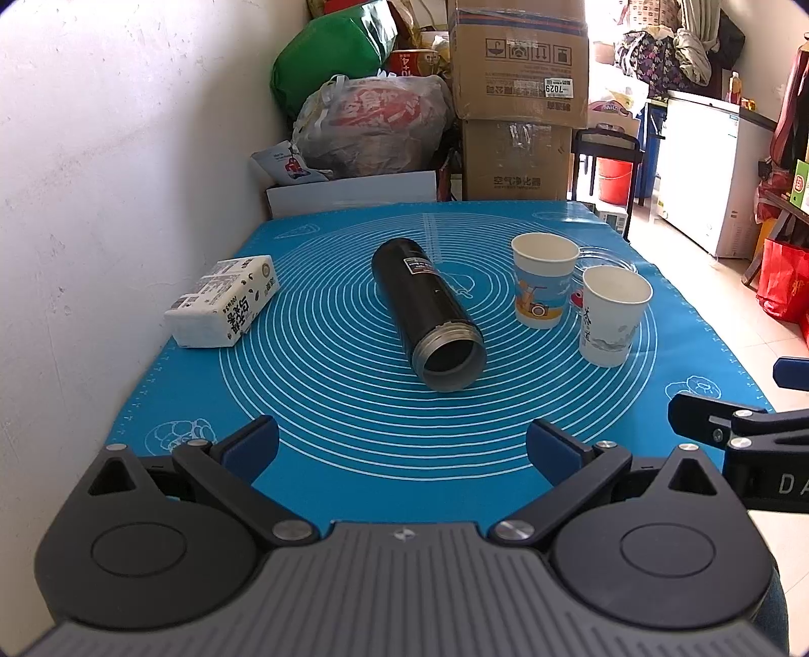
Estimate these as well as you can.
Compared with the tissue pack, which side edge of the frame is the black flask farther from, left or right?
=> left
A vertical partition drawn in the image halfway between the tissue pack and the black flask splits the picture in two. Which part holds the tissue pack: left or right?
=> left
